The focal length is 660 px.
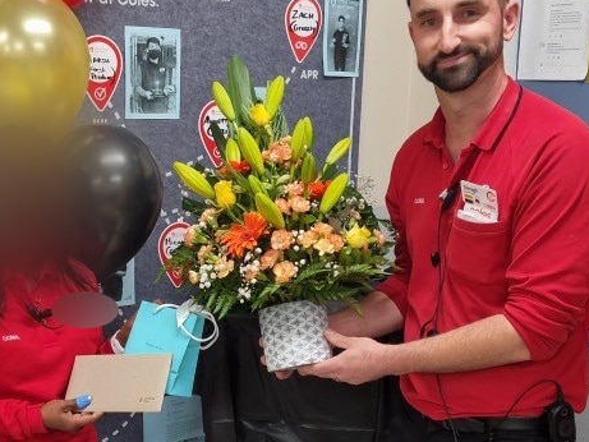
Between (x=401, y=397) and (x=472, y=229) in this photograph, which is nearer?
(x=472, y=229)

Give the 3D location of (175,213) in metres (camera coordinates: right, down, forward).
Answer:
(-0.31, -0.02, 1.68)

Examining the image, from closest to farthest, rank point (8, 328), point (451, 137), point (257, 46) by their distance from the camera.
1. point (8, 328)
2. point (451, 137)
3. point (257, 46)

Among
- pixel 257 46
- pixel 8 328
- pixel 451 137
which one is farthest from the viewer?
pixel 257 46

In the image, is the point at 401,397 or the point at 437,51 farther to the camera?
the point at 401,397

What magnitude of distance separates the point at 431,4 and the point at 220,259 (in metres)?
0.58

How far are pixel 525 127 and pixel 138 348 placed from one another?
2.60 ft

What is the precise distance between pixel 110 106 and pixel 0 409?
2.50ft

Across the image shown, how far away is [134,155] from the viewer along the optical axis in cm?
120

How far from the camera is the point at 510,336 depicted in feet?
3.64

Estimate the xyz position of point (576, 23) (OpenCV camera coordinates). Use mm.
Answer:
(660, -464, 1569)

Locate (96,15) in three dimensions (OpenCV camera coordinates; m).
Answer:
(-0.45, -0.47, 1.46)

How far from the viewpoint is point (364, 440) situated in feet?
4.57

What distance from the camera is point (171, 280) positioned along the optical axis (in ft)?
5.55

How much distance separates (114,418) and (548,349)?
3.56ft

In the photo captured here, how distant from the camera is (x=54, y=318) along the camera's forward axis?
109cm

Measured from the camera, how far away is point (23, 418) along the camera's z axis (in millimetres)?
1024

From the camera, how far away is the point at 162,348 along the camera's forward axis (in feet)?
3.97

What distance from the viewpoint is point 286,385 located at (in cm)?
136

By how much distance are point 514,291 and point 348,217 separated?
300mm

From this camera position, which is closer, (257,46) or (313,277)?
(313,277)

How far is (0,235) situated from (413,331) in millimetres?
772

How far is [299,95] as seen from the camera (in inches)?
71.0
